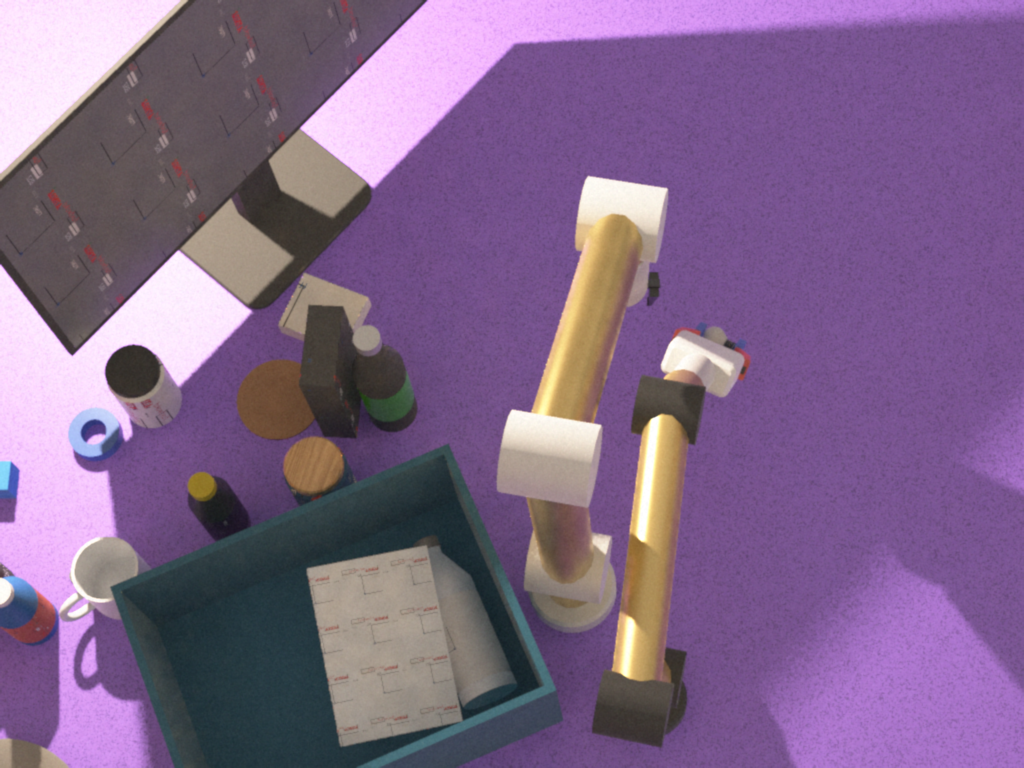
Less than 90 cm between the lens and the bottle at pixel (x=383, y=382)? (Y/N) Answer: N
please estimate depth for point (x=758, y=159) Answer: 245 cm
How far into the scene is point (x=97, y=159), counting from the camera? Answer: 205 cm
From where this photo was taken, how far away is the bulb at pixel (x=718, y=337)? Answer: 225 cm
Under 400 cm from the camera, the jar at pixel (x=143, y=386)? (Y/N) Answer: Y
